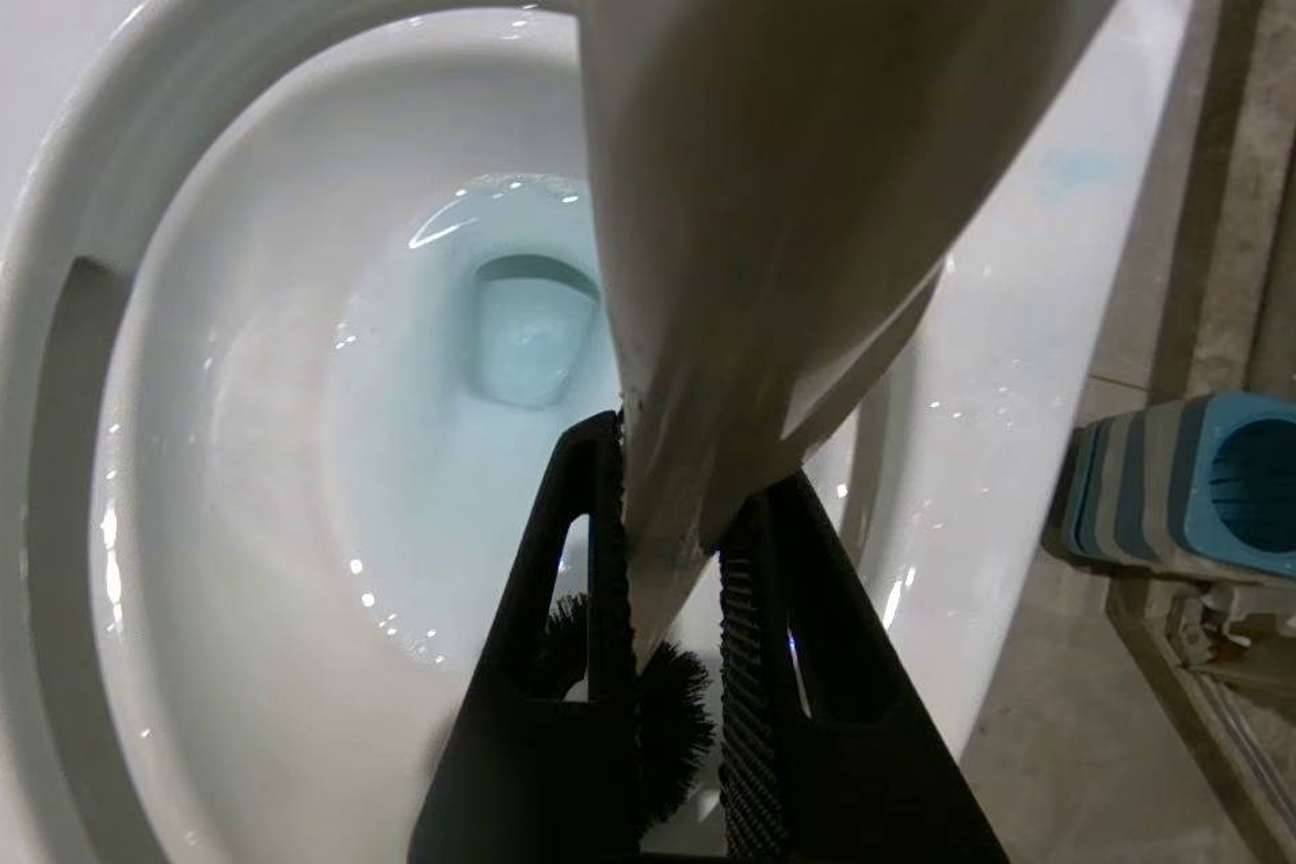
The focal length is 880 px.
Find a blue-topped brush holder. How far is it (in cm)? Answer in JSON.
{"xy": [1220, 479], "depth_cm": 50.9}
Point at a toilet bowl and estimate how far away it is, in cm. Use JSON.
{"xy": [208, 411], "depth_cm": 36.6}
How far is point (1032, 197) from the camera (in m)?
0.268
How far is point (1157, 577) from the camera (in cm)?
62.2
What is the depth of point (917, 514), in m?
0.266
